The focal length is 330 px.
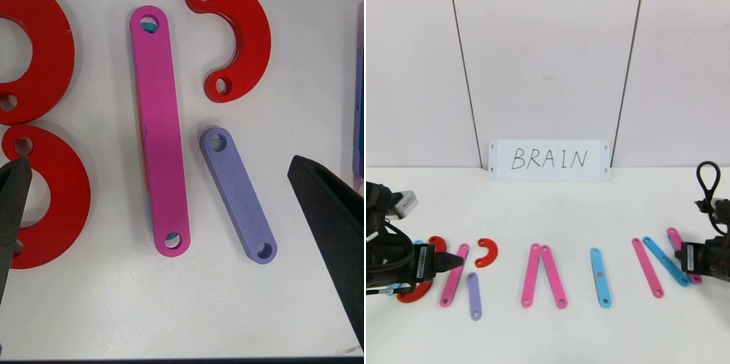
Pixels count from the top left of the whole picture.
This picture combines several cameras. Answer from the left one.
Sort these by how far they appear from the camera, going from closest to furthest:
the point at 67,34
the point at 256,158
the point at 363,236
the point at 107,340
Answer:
the point at 363,236 → the point at 67,34 → the point at 107,340 → the point at 256,158

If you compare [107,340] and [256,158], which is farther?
[256,158]

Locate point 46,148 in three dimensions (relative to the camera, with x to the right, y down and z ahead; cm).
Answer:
(-6.7, -1.7, 15.6)

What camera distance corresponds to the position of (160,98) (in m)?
0.176

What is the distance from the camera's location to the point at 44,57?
15.3 cm

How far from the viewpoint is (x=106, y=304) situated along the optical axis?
0.181m

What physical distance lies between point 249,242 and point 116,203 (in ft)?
0.270

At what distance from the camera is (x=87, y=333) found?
0.178 metres

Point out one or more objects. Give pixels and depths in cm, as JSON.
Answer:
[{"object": "pink strip", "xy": [161, 131], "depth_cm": 17.7}, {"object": "purple strip", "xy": [237, 196], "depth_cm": 19.7}]

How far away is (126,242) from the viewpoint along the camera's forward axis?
183 mm

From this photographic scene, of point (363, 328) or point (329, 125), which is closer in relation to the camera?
point (363, 328)

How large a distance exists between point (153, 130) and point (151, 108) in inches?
0.46

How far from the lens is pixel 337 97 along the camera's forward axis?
226 millimetres

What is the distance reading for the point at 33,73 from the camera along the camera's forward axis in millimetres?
151

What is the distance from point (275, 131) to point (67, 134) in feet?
0.406

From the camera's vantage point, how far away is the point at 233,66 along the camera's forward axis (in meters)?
0.191

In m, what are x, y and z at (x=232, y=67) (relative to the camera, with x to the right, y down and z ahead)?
(0.027, -0.064, 0.190)

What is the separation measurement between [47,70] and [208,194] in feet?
0.363
